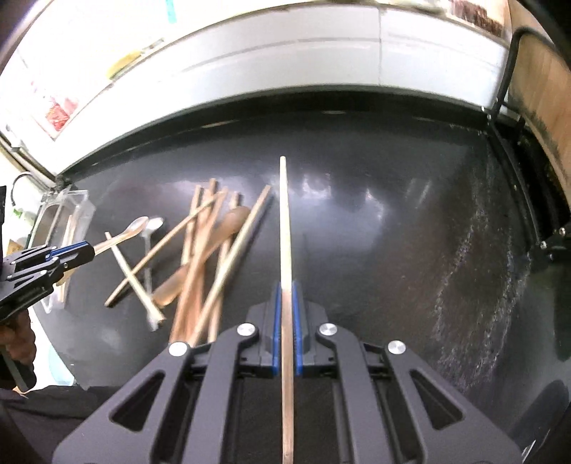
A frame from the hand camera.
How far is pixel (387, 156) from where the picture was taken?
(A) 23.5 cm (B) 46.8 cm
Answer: A
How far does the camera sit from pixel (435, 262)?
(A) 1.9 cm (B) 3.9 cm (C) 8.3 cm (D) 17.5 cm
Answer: D
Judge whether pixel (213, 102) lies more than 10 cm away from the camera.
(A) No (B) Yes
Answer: B
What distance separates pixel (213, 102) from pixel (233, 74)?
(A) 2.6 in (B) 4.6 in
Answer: A
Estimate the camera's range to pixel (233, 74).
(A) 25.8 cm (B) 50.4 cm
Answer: A
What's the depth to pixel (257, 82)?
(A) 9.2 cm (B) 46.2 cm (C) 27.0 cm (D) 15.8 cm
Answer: C
